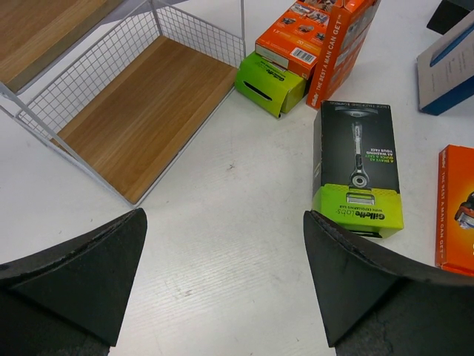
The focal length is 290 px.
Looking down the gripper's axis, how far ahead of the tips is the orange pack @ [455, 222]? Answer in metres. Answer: about 0.114 m
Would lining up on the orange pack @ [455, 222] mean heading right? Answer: yep
